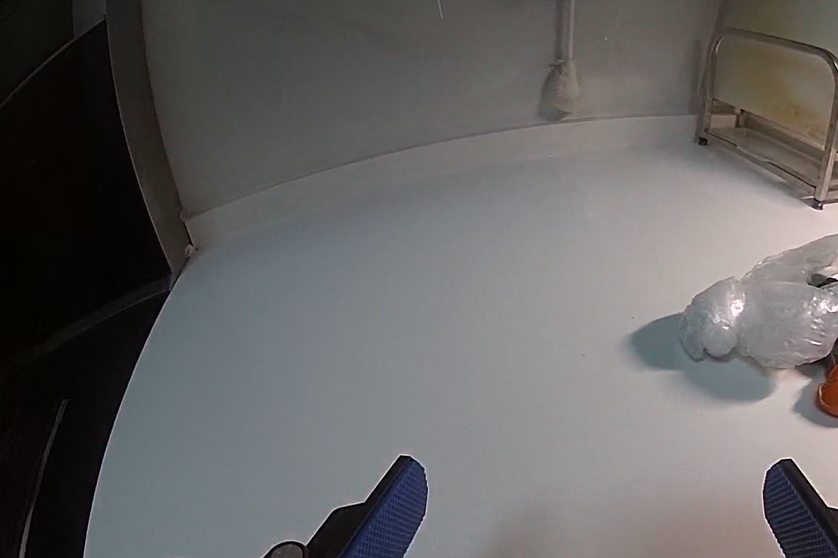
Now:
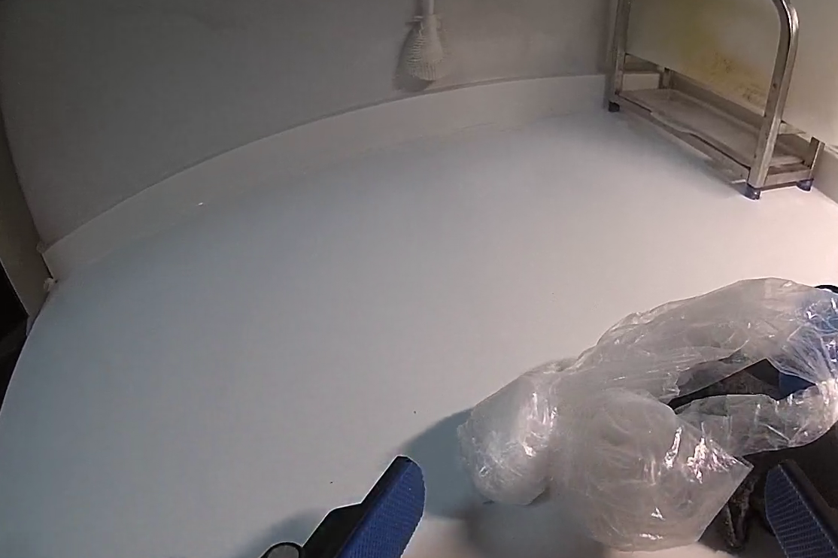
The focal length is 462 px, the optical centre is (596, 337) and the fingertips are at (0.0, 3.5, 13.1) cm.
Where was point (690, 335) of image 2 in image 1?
[805, 259]
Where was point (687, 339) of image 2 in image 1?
[804, 261]
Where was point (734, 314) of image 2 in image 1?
[827, 248]
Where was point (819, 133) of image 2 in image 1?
out of view
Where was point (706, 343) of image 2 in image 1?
[815, 262]
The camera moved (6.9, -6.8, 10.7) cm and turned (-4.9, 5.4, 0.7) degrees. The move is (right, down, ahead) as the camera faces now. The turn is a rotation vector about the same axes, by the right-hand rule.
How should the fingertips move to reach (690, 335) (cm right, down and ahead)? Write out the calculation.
In image 1: (805, 259)
Lens distortion: too large to triangulate
Depth: about 14.5 cm
Right of the camera = (x - centre x) * depth / focal length = (690 - 596) * 14.5 / 462 = 3.0 cm
Down from the camera = (y - centre y) * depth / focal length = (335 - 337) * 14.5 / 462 = -0.1 cm
From the fingertips = (right, down, depth) - fingertips = (3.0, -0.1, 14.5) - (0.0, 3.5, 13.1) = (3.0, -3.6, 1.4) cm
Between the fingers? no
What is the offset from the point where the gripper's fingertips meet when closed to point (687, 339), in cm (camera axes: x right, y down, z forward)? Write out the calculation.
In image 1: (804, 261)
Lens distortion: too large to triangulate
Depth: about 14.4 cm
Right of the camera = (x - centre x) * depth / focal length = (687 - 596) * 14.4 / 462 = 2.8 cm
Down from the camera = (y - centre y) * depth / focal length = (339 - 337) * 14.4 / 462 = 0.1 cm
From the fingertips = (right, down, depth) - fingertips = (2.8, 0.1, 14.4) - (0.0, 3.5, 13.1) = (2.8, -3.4, 1.3) cm
Between the fingers? no
